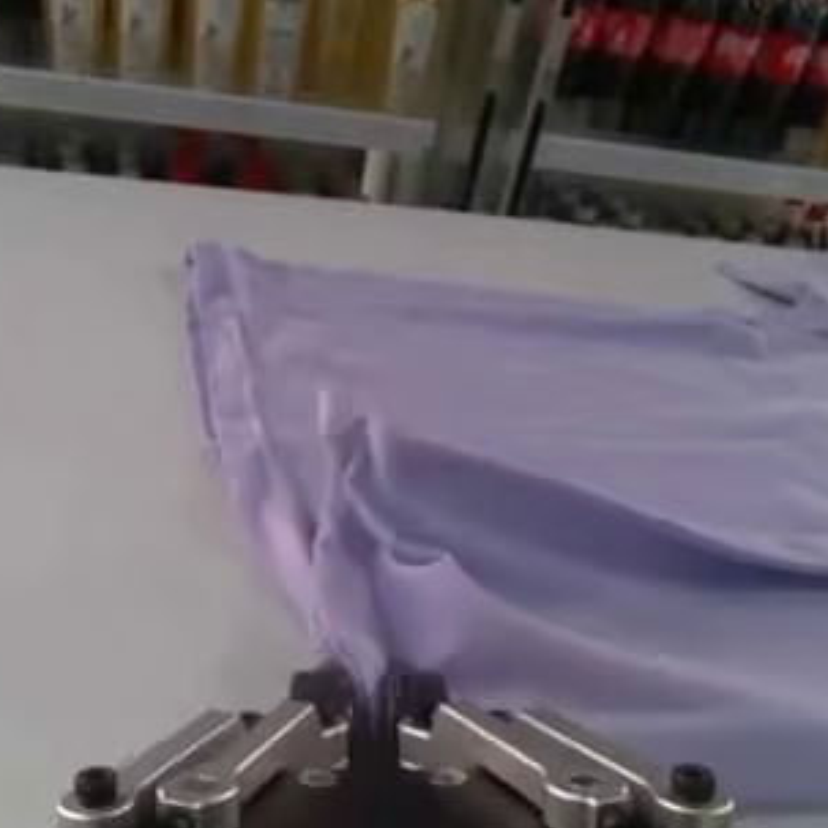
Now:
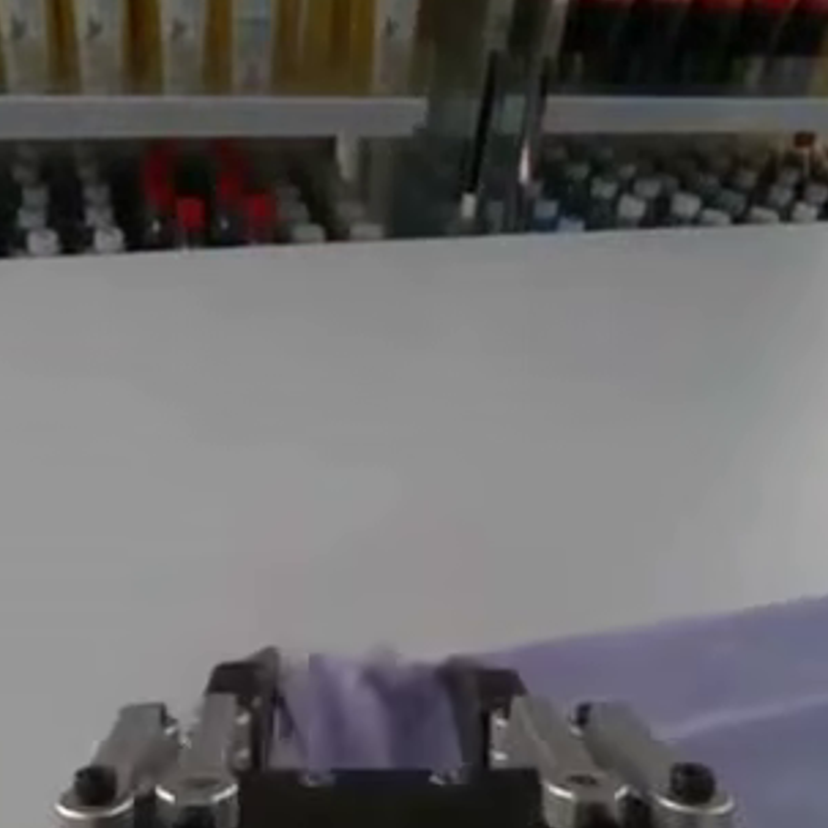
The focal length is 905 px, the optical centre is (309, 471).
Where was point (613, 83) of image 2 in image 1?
[618, 131]
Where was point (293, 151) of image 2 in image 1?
[320, 162]
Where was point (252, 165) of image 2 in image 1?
[277, 169]
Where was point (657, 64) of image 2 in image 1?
[661, 118]
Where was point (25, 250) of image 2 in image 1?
hidden
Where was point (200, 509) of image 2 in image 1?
[66, 334]
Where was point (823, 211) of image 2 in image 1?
hidden
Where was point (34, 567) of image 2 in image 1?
out of view
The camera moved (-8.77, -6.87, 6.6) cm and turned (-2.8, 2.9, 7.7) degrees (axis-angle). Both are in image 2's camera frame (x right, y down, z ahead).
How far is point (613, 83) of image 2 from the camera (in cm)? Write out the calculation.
Match in image 1: (618, 131)
Lens distortion: small
Corrected for the turn = (618, 131) rotated by (2.8, -2.9, -7.7) degrees = (522, 49)
Parallax in x = 522 - 613 = -91 px
Pixels from centre = 522 - 309 = 213 px
Depth = (focal length * move right - pixels from centre * move ahead) / parallax = (905 * (-8.77) - 213 * 6.6) / (-91) = (-7936.85 - 1405.8) / (-91) = -9342.65 / (-91) = 102.7 cm
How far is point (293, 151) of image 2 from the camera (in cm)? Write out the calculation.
Match in image 1: (320, 162)
Lens distortion: small
Corrected for the turn = (320, 162) rotated by (2.8, -2.9, -7.7) degrees = (229, 116)
Parallax in x = 229 - 293 = -64 px
Pixels from centre = 229 - 309 = -80 px
Depth = (focal length * move right - pixels from centre * move ahead) / parallax = (905 * (-8.77) - (-80) * 6.6) / (-64) = (-7936.85 - (-528)) / (-64) = -7408.85 / (-64) = 115.8 cm
